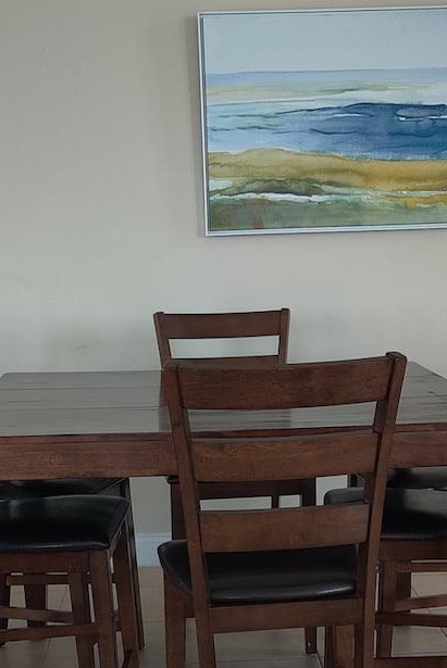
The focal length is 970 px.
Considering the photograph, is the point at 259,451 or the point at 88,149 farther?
the point at 88,149

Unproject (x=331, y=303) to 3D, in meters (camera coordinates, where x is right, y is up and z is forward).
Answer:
(0.39, 0.11, 3.50)

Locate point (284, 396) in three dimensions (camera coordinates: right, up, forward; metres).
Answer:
(0.10, -0.11, 1.65)

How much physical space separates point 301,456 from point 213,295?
1.83 meters

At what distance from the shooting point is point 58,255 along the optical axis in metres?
3.46

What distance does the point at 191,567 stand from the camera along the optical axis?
1.76 metres

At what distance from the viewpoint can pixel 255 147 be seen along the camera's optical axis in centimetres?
338

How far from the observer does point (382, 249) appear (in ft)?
11.4

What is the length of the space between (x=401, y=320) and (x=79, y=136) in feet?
4.31

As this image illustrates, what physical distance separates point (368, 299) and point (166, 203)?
0.79m

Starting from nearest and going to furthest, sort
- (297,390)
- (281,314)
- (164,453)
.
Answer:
(297,390) < (164,453) < (281,314)

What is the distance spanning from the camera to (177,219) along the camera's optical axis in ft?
11.3

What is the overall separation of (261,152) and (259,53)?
33cm

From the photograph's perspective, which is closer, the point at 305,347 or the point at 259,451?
the point at 259,451

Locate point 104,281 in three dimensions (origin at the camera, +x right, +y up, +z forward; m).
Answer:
(-0.42, 0.18, 3.47)

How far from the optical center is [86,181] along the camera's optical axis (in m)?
3.44

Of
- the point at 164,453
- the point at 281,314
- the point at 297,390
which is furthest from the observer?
the point at 281,314

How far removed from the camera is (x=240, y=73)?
11.0ft

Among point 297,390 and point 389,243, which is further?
point 389,243

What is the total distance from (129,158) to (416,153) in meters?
0.99

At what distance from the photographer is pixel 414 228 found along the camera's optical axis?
3441 millimetres

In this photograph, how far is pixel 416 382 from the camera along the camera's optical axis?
255cm

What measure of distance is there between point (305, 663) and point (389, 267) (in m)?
1.47
